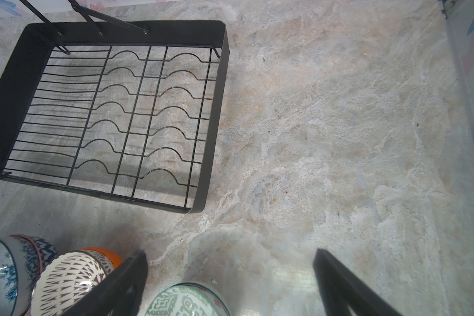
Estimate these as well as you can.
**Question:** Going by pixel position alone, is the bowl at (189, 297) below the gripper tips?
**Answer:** Yes.

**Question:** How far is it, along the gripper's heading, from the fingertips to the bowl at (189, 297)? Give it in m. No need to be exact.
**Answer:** About 0.05m.

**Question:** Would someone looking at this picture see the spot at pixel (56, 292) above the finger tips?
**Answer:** No.

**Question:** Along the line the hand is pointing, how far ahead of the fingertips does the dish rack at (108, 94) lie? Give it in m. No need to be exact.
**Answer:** About 0.31m.

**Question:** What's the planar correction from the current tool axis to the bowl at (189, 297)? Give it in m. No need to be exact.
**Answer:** Left 0.05m, then down 0.14m.

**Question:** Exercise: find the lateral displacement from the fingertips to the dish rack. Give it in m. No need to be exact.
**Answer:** Left 0.24m.

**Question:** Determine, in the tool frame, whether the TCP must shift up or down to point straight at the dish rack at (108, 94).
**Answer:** Up.

